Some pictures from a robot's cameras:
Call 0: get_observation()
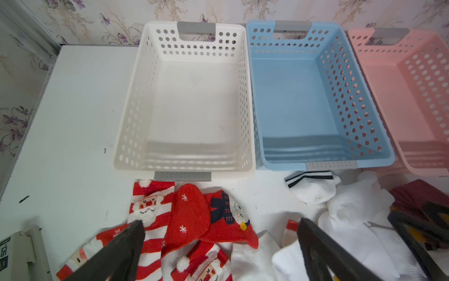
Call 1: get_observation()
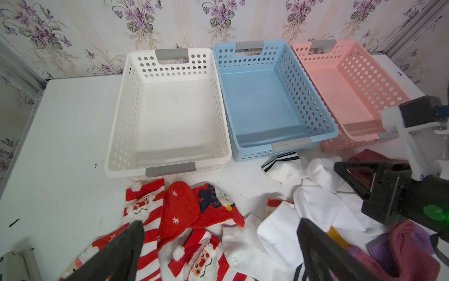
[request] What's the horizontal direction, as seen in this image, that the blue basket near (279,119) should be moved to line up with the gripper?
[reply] left
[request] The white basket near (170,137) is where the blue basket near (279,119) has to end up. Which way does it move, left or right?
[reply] left
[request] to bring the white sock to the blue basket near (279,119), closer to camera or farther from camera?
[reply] farther
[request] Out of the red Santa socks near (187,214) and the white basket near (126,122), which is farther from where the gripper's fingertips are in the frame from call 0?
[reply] the white basket
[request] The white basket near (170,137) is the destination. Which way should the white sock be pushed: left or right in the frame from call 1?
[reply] left
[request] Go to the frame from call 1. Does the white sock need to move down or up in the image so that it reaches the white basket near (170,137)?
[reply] up
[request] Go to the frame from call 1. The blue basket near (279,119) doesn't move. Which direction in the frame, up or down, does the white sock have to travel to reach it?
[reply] up
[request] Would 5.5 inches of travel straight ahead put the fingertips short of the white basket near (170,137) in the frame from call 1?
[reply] yes
